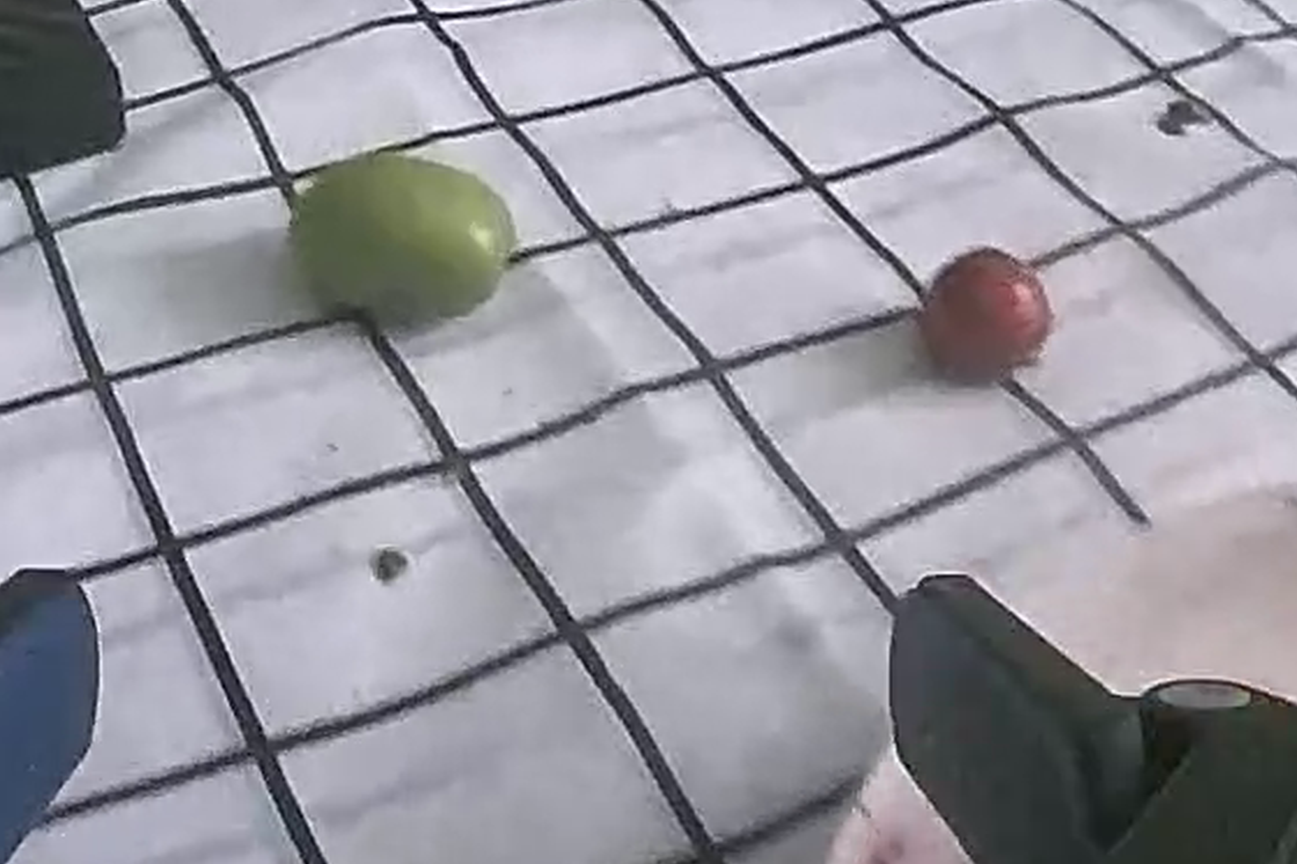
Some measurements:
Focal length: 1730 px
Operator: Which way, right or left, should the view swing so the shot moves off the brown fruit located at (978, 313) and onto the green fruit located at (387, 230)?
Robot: left
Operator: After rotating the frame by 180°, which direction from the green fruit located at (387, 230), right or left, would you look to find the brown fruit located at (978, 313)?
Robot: left
